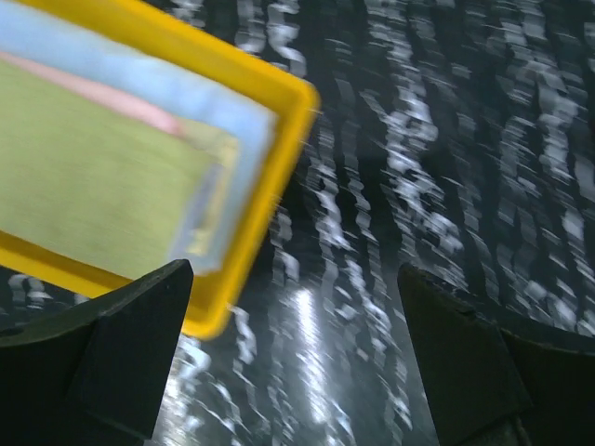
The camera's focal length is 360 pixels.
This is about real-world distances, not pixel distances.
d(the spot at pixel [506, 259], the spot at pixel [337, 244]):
8.3 inches.
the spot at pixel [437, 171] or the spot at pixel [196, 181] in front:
The spot at pixel [196, 181].
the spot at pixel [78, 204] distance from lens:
10.9 inches.
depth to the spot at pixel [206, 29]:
15.2 inches.
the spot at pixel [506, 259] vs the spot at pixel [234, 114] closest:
The spot at pixel [234, 114].
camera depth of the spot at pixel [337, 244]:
15.3 inches.
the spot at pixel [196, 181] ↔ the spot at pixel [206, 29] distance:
7.4 inches.
